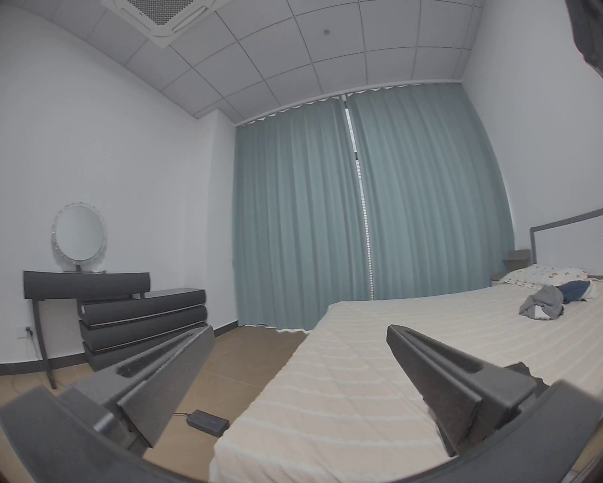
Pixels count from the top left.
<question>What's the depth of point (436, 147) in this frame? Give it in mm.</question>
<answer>1658 mm</answer>
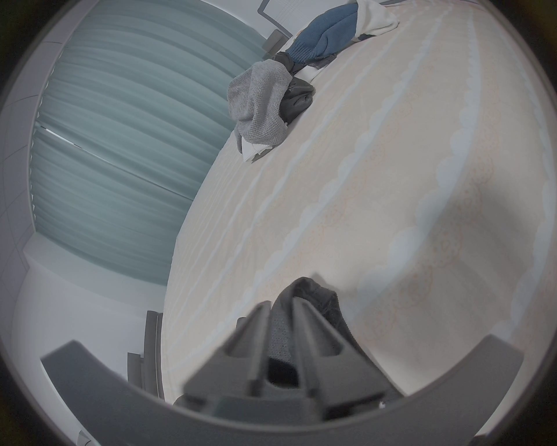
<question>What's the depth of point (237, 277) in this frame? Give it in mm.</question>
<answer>191 mm</answer>
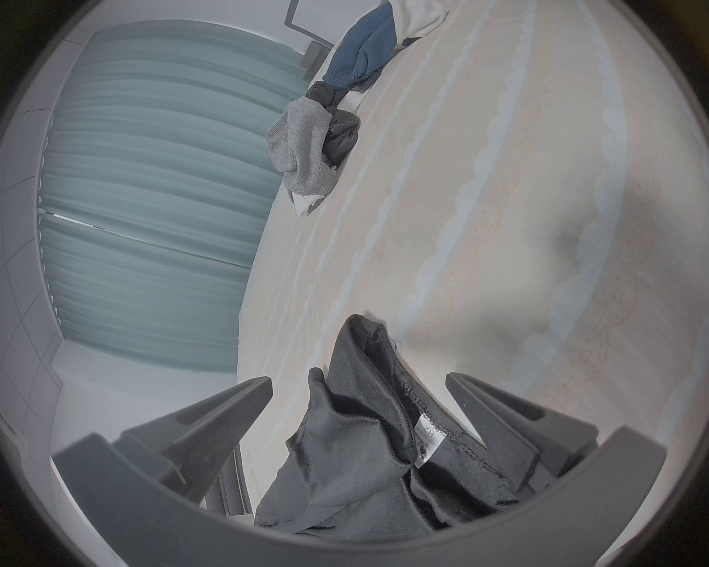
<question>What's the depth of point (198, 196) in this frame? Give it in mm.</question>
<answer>1057 mm</answer>
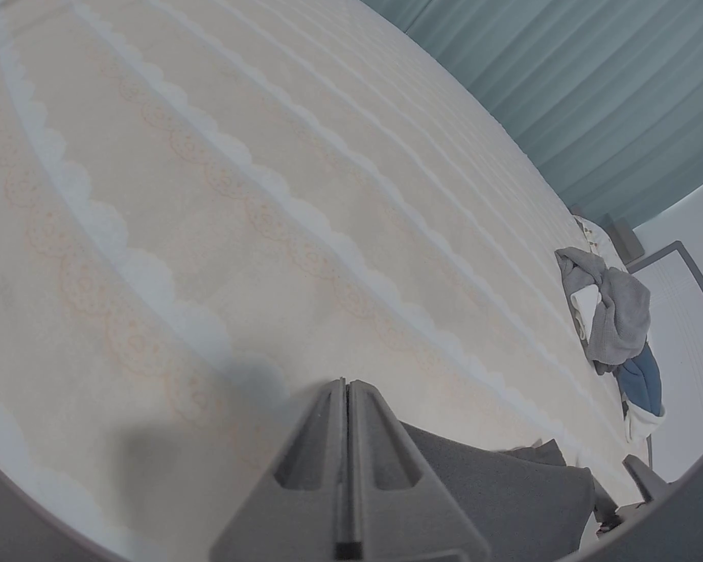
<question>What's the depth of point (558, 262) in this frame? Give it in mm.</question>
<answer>419 mm</answer>
